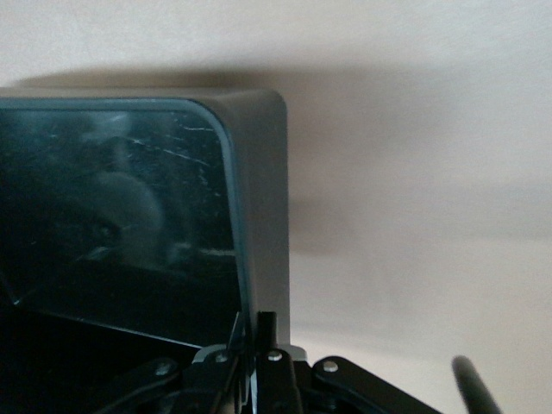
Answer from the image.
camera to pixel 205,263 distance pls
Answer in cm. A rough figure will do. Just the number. 27
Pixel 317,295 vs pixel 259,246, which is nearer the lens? pixel 259,246
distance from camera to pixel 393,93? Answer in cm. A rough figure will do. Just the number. 23
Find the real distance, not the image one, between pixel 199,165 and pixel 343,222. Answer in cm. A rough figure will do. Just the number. 13
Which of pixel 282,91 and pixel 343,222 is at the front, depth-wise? pixel 282,91
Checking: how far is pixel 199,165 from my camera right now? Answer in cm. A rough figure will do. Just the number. 22
